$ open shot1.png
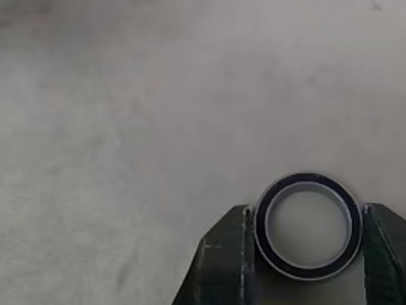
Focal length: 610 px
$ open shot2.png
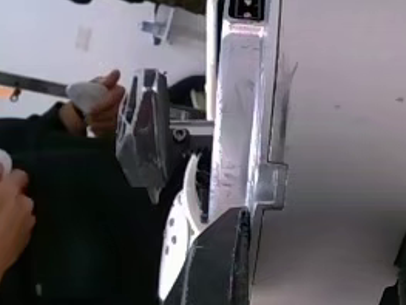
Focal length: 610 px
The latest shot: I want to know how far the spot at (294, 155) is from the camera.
~3.4 in
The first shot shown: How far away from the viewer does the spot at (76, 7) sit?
~4.9 in
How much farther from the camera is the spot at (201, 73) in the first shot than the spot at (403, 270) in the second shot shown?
1.0 in
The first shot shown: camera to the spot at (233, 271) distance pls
~3.1 in
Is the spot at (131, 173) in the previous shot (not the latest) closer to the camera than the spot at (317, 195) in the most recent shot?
no
